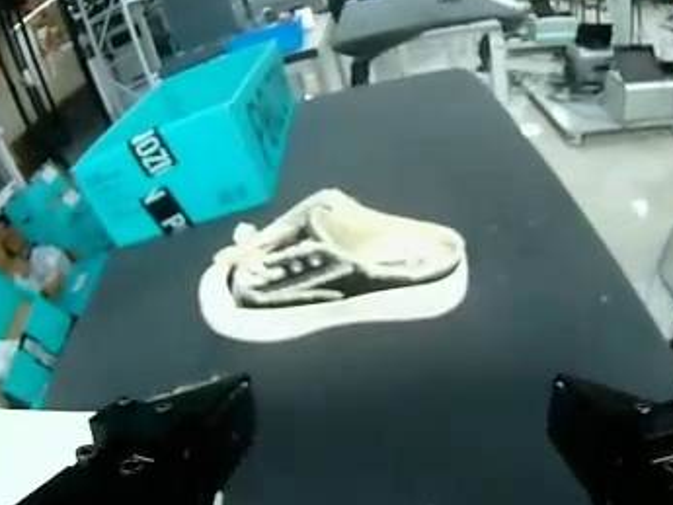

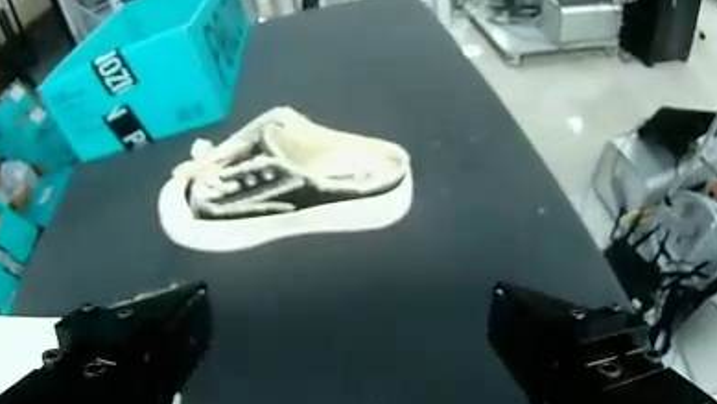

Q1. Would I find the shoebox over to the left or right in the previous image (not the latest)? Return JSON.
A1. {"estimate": "left"}

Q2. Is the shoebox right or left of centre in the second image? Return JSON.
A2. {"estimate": "left"}

